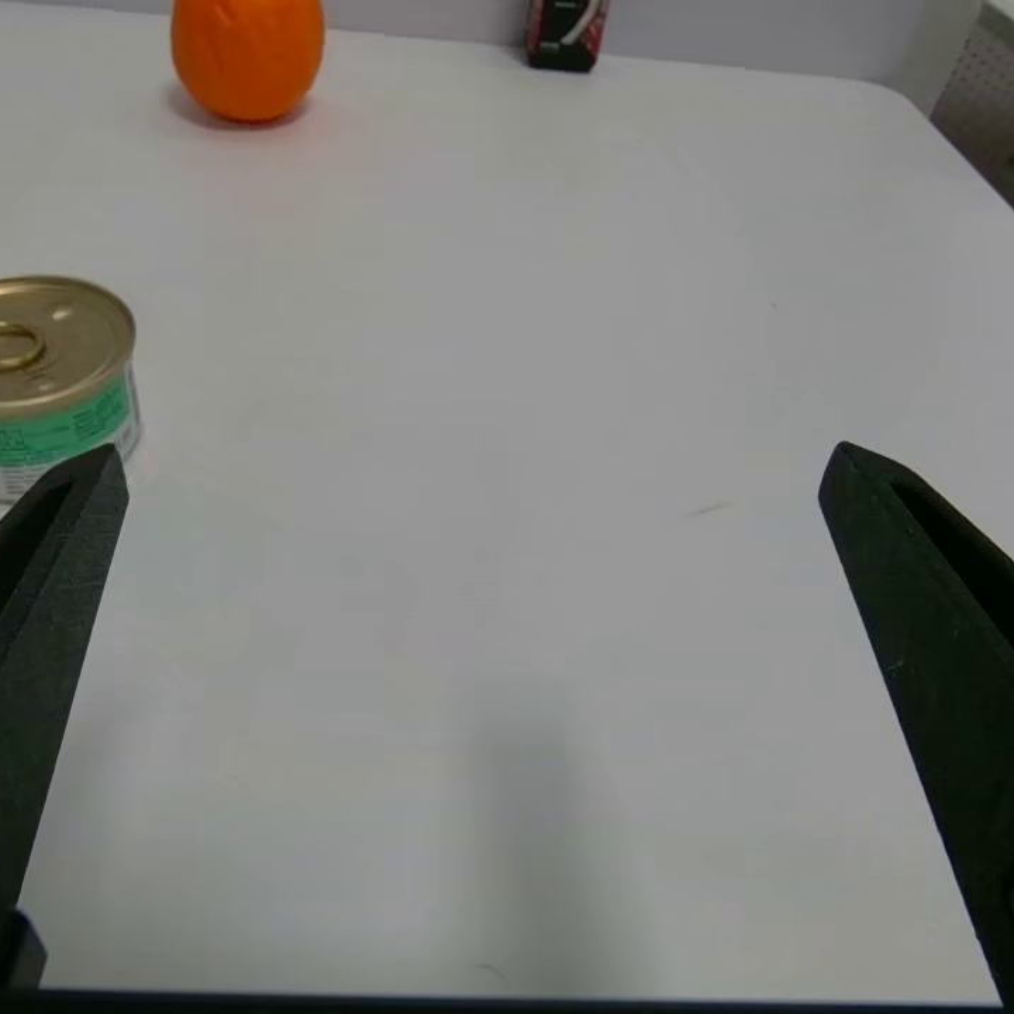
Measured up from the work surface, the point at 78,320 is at 36 millimetres.
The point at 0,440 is 25 millimetres above the work surface.
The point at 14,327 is 35 millimetres above the work surface.
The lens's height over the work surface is 188 millimetres.
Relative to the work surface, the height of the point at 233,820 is 0 millimetres.
